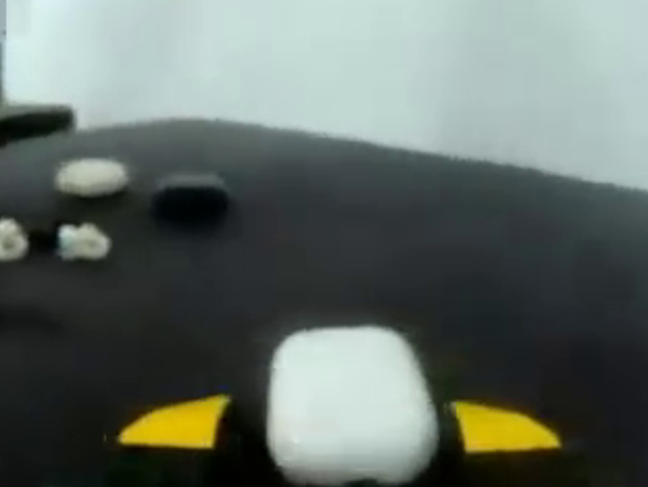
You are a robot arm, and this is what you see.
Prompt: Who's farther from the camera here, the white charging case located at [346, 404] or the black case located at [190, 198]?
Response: the black case

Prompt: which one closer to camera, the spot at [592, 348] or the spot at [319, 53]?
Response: the spot at [592, 348]

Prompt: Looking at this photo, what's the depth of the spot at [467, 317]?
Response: 17.9 cm

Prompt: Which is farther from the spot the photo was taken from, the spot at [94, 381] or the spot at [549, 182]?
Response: the spot at [549, 182]

